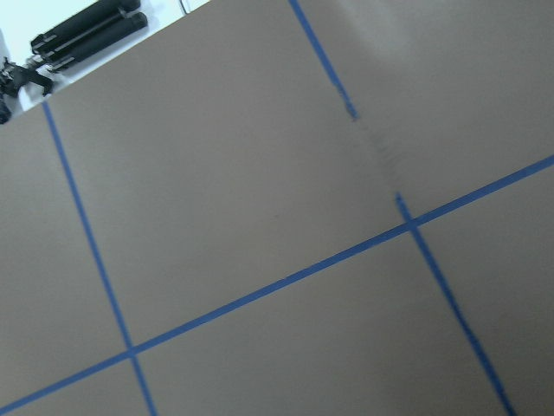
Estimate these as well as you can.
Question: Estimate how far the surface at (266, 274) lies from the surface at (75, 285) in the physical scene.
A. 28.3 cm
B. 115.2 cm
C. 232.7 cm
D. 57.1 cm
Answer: A.

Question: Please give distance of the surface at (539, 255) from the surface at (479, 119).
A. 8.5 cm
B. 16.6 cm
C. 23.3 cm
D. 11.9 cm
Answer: B.

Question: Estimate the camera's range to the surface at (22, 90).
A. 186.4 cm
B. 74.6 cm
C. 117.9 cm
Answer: B.

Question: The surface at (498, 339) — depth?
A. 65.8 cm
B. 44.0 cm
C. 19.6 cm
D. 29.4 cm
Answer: B.

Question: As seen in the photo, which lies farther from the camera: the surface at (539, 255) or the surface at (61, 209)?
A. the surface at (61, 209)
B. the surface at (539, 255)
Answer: A.

